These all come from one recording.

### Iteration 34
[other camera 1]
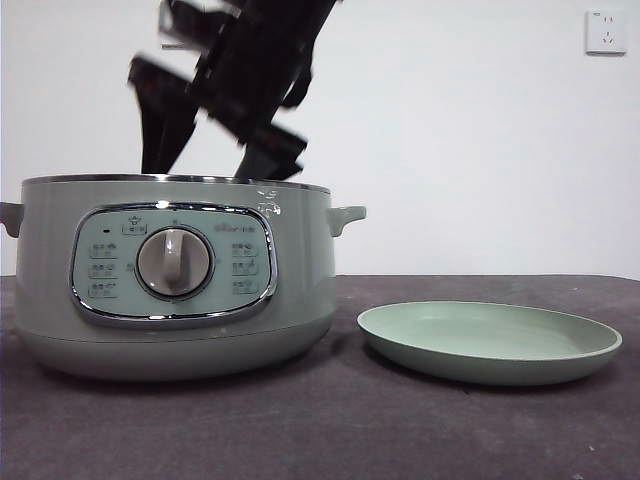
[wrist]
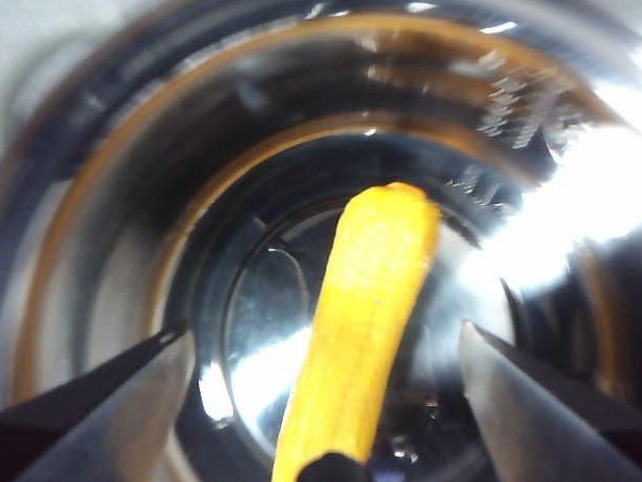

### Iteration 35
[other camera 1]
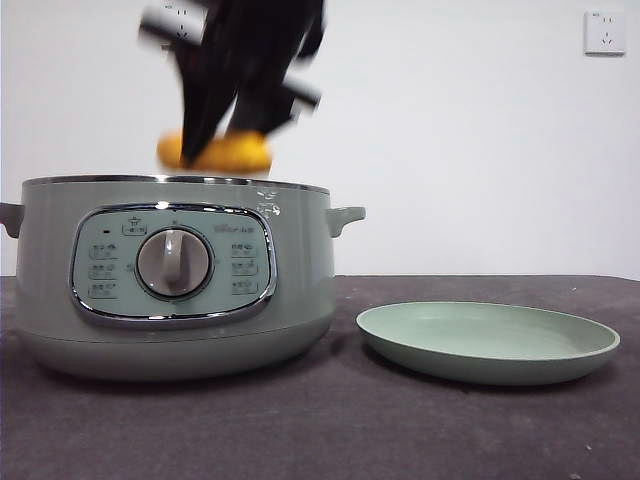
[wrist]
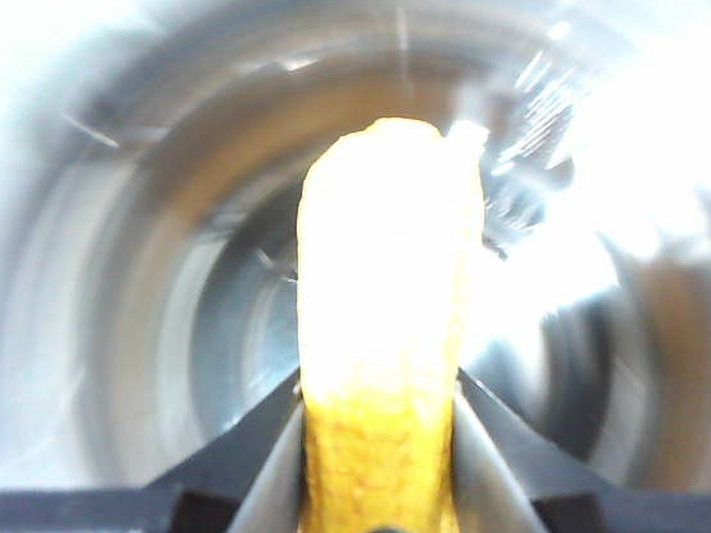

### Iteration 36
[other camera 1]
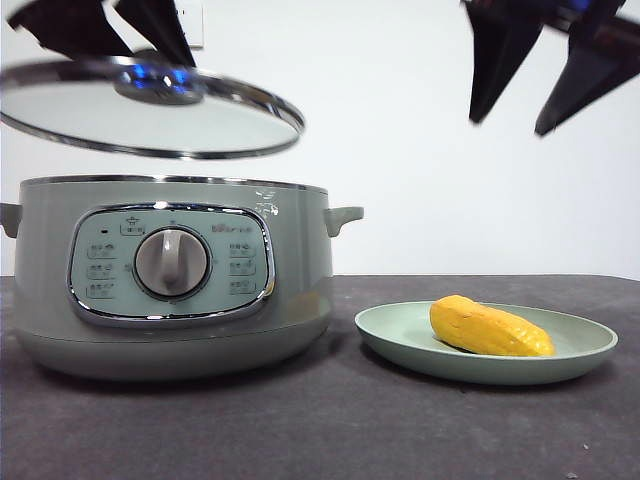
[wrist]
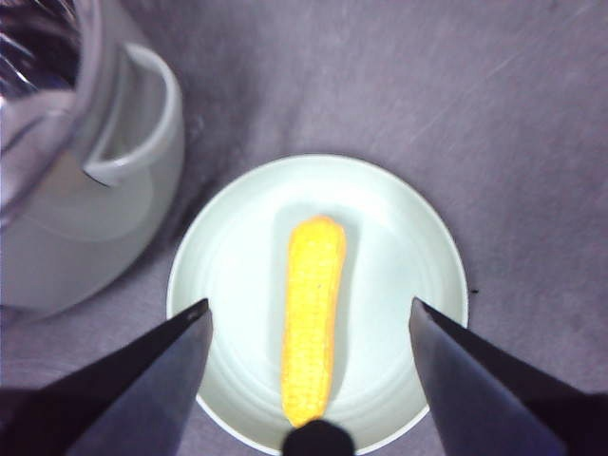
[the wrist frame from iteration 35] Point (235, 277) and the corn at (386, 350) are 140 mm apart.
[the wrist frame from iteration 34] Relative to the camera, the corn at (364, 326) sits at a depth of 163 mm.
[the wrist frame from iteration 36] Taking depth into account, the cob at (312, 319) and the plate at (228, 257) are 85 mm apart.
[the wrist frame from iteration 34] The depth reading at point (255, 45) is 167 mm.
